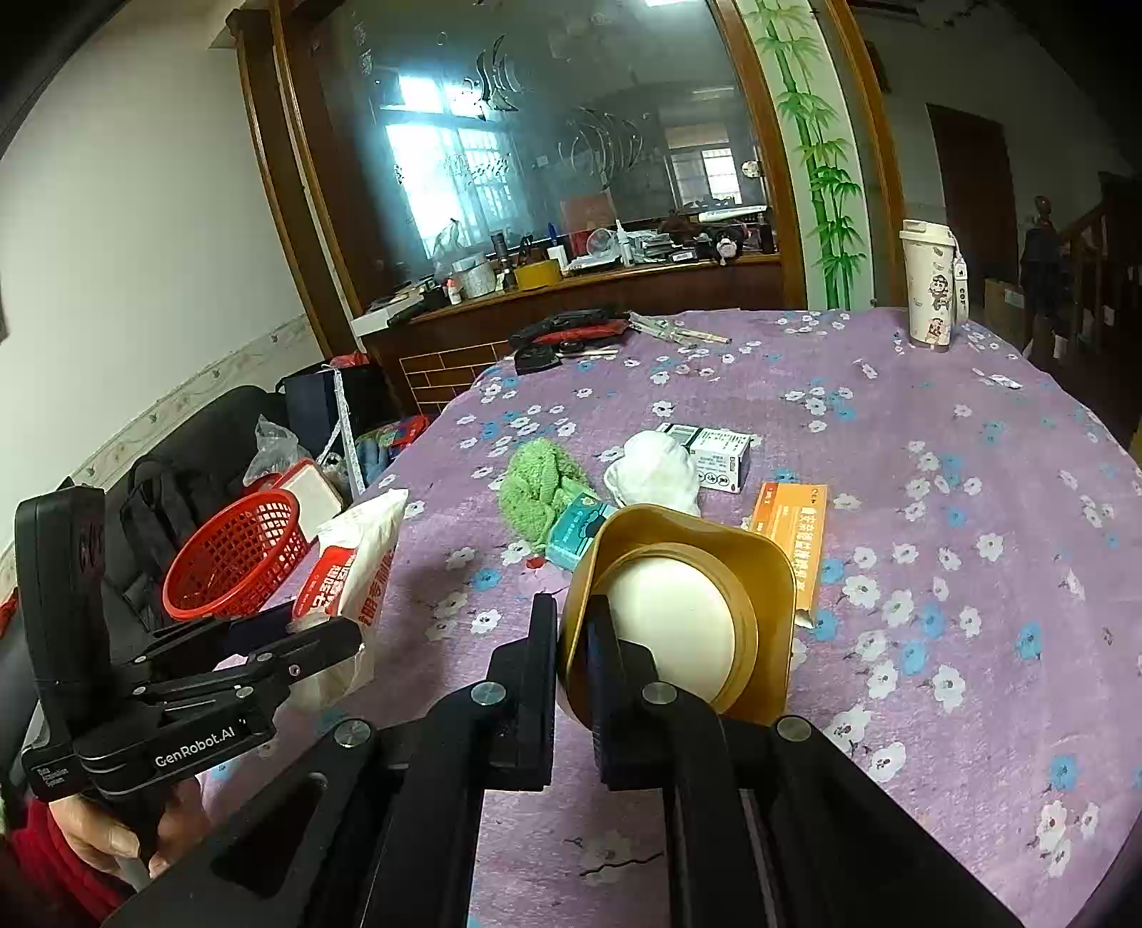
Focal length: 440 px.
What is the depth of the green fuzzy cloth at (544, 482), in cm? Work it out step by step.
True size: about 6.7 cm
Endpoints: (509, 524), (568, 455)
Apparent size = sqrt((568 - 509)^2 + (524 - 455)^2) = 91 px
Depth = focal length * true size / apparent size = 440 * 6.7 / 91 = 32.4 cm
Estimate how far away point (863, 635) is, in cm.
18.5
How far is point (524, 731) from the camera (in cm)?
6.9
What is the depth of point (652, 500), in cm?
28.1
